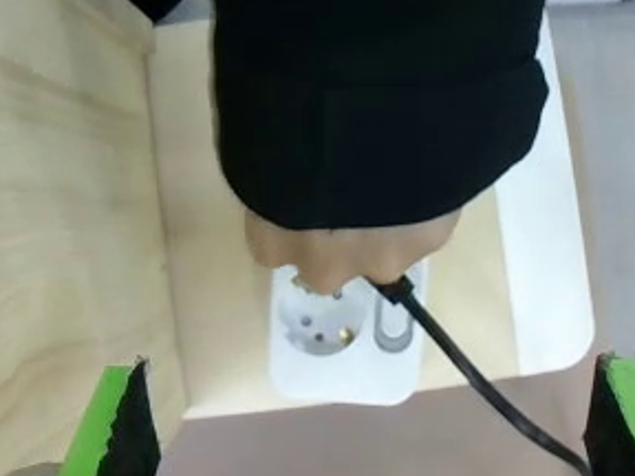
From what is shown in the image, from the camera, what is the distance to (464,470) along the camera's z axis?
1.453 feet

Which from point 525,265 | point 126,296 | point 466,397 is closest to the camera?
point 126,296

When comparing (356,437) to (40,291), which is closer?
(40,291)

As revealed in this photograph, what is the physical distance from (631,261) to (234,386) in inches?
43.64

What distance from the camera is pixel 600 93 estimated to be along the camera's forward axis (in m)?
1.323

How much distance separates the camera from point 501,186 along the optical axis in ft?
1.263

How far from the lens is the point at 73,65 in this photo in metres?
0.276

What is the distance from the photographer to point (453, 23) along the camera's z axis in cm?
20.3

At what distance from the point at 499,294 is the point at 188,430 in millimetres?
193

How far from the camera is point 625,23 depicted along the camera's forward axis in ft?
4.314

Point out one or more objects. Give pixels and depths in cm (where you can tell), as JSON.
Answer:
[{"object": "power strip", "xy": [340, 325], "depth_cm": 35.0}, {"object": "cable", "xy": [499, 404]}]

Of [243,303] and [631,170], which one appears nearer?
[243,303]

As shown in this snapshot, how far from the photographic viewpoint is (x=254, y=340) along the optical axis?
0.392 meters

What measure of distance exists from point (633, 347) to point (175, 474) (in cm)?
109.5

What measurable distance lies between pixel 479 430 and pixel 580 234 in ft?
0.432

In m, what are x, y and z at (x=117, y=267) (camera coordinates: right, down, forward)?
(-0.078, 0.012, 0.306)

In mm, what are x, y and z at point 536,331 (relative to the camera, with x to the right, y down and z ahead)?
(108, 48, 386)

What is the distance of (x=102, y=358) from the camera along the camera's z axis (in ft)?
0.902
